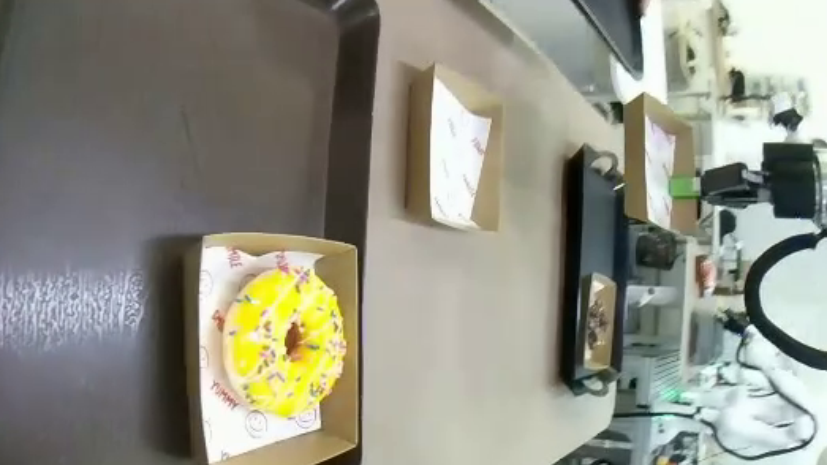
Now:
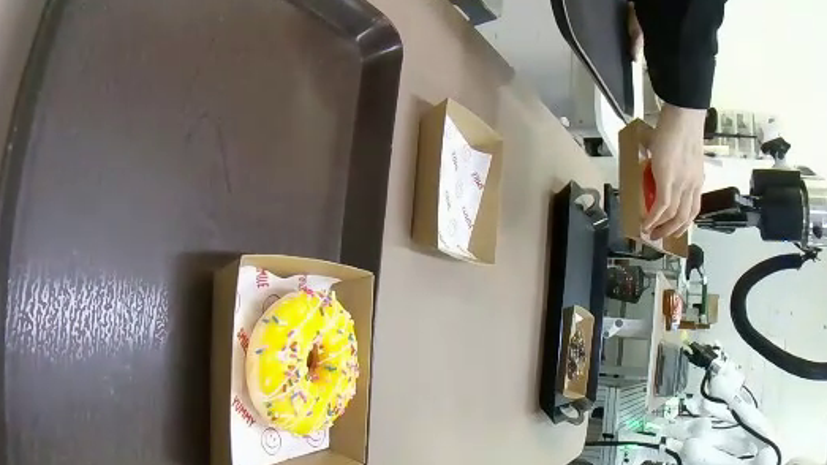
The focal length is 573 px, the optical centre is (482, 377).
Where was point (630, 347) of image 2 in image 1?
[665, 315]
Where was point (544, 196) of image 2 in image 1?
[556, 161]
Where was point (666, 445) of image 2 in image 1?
[701, 415]
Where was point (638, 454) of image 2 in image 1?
[673, 425]
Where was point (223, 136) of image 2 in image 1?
[189, 117]
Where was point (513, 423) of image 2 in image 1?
[529, 397]
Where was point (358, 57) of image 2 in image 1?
[334, 27]
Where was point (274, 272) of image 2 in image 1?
[246, 251]
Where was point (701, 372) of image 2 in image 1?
[736, 339]
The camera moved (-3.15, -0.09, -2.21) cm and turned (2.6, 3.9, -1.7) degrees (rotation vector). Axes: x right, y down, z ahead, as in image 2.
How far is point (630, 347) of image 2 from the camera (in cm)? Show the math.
Same point in image 1: (665, 315)
Lens distortion: small
With the camera's turn undone = (665, 315) rotated by (-2.6, -3.9, 1.7) degrees = (624, 347)
Disparity in x = 624 − 630 = -6 px, too small to triangulate
Depth by eye ≈ 286.3 cm
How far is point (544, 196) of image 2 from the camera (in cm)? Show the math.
Same point in image 1: (556, 161)
Lens distortion: too large to triangulate
Depth by eye ≈ 82.7 cm
